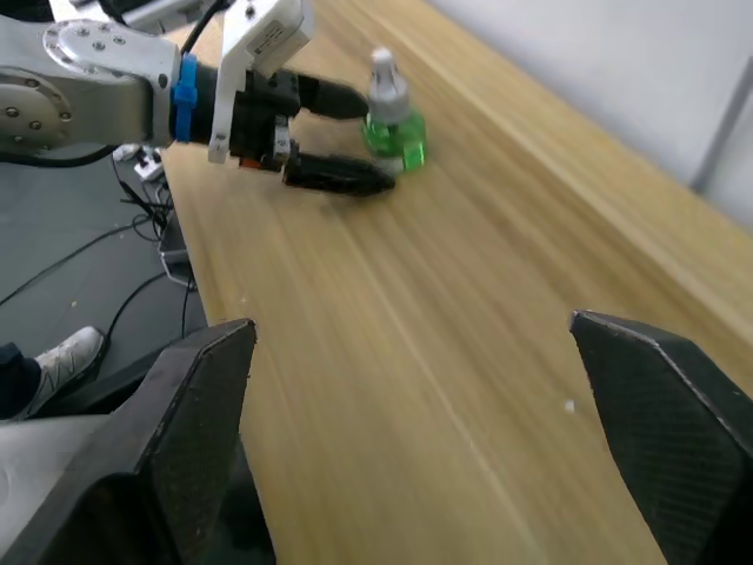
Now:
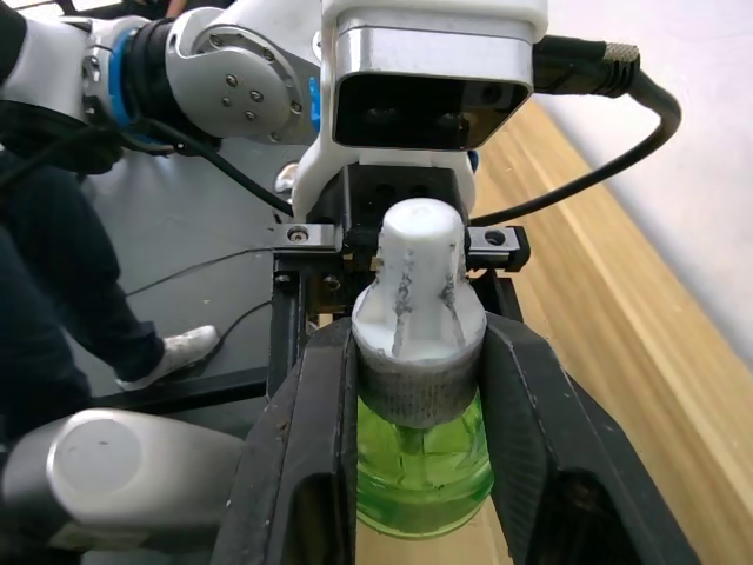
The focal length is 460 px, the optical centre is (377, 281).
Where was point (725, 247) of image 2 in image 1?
[594, 46]
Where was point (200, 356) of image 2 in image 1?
[87, 362]
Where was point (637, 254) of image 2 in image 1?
[511, 82]
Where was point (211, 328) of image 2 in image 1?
[90, 329]
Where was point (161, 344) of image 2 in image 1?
[35, 363]
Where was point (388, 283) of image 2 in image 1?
moved
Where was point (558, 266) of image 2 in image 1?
[436, 114]
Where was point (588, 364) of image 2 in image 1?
[496, 198]
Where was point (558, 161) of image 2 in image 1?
[406, 15]
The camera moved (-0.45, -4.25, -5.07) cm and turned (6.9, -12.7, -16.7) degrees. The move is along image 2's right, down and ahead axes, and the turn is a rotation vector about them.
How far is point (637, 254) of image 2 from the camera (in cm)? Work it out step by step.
Match in image 1: (511, 82)
Lens distortion: small
Corrected for the turn = (511, 82) rotated by (-6.9, 12.7, 16.7) degrees = (671, 191)
Disparity in y = 191 - 254 = -63 px
Pixels from centre = 191 - 281 = -90 px
Depth = (focal length * move down - pixels from centre * move ahead) / disparity = (460 * (-4.25) - (-90) * (-5.07)) / (-63) = (-1955 - 456.3) / (-63) = -2411.3 / (-63) = 38.3 cm
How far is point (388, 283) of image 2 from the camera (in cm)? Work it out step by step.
Match in image 1: it moved, so can't triangulate
Estimated depth ~ 8.2 cm
